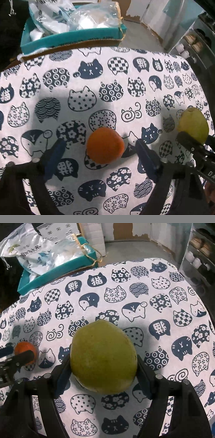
Question: Please estimate how far the teal box @ <74, 37> lies from the white cloth @ <84, 79>. [centimeters] Leave out the unit.
Answer: 18.8

Question: Between the spot at pixel <129, 62> and the orange @ <105, 145>, which is at greater depth?
Answer: spot at pixel <129, 62>

Question: Work out how far the spot at pixel <22, 86> is from the camera's viewpoint. [centimeters] Leave out the unit.
Answer: 11.4

Question: Estimate how far from the lens the teal box @ <74, 37> is. [centimeters] Leave out the unit.
Answer: 23.0

Question: checking depth order, the spot at pixel <130, 150> or the spot at pixel <175, 136> nearer the camera?
Answer: spot at pixel <130, 150>

Question: Where along the depth axis is the spot at pixel <51, 71>, counting from the camera? [centimeters] Leave out the unit.
Answer: 13.0

